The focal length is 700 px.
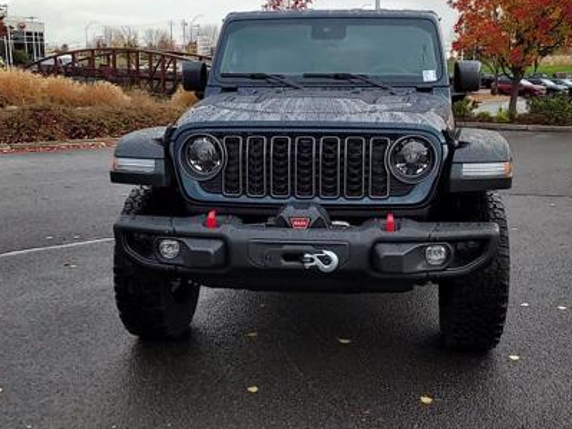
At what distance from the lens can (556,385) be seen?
3.46 meters

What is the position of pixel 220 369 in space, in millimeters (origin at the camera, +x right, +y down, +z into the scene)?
(-346, 818, 3736)

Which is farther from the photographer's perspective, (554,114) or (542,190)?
(554,114)

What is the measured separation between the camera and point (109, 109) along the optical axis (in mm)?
17175

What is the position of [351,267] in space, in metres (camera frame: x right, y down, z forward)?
(0.29, 0.23, 3.05)

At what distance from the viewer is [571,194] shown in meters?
9.14

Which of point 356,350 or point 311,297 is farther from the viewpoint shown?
point 311,297

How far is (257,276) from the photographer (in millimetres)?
3192

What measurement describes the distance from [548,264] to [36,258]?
14.0ft

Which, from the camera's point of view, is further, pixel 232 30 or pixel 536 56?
pixel 536 56

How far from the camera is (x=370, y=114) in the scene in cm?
345

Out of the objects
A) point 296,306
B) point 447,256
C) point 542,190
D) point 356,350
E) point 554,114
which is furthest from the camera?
point 554,114

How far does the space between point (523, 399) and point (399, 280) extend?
0.90 meters

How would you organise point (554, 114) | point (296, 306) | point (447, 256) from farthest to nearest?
1. point (554, 114)
2. point (296, 306)
3. point (447, 256)

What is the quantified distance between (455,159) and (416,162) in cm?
18

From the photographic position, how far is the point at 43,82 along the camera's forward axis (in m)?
19.4

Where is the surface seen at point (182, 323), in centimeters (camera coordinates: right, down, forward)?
(-61, 64, 419)

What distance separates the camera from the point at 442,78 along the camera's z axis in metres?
4.42

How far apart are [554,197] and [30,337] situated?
690cm

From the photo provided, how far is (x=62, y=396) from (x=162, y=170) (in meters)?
1.19

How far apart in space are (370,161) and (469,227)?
1.80 ft

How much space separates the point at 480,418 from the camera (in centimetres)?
314

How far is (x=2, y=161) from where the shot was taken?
41.8 feet
